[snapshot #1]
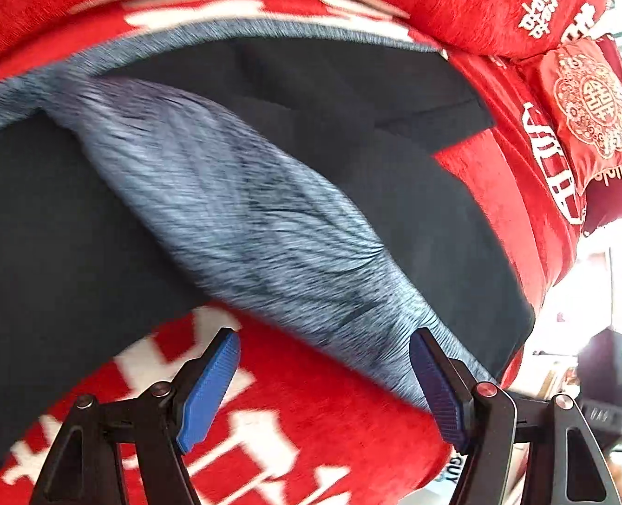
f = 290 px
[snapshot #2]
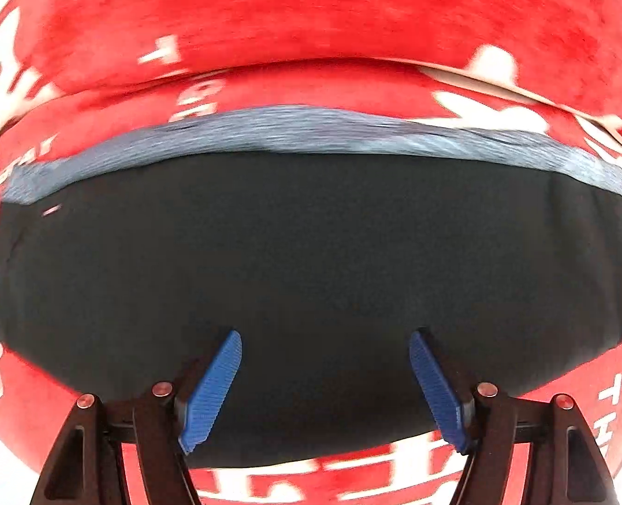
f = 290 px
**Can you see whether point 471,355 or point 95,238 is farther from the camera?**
point 95,238

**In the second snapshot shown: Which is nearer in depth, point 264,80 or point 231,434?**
point 231,434

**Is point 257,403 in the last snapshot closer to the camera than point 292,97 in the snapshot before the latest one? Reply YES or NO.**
YES

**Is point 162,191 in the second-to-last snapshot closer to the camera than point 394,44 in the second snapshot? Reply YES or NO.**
YES

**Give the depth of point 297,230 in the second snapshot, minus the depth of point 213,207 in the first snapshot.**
40 millimeters

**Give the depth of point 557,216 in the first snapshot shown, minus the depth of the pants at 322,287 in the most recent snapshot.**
222 millimeters

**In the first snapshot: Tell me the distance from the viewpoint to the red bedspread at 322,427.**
136 millimeters

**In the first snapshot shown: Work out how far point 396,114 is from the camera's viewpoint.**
196 millimeters

